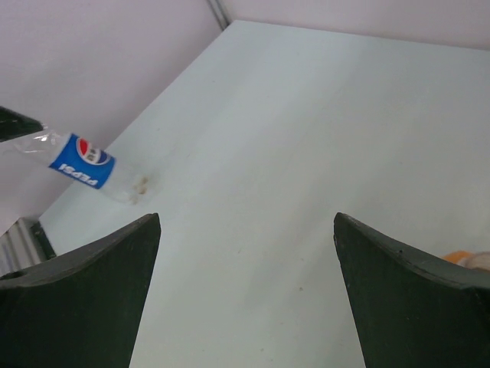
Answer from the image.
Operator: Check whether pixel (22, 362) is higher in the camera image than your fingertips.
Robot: no
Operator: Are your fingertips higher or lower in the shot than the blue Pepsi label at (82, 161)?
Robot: lower
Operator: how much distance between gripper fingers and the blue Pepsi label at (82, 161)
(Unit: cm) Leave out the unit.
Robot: 41.4
